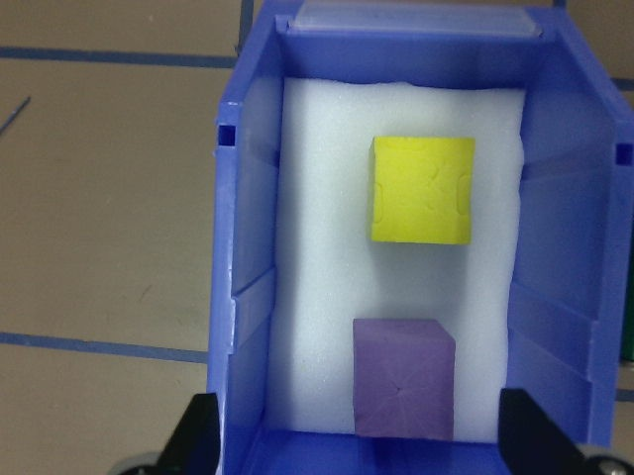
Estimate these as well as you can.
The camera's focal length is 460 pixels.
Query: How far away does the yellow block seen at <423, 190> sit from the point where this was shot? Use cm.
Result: About 26.9 cm.
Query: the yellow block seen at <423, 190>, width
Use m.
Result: 0.058 m or so.
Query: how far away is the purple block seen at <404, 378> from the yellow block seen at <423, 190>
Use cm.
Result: Somewhere around 11.2 cm.
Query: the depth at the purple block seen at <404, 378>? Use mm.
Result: Roughly 272 mm from the viewpoint.
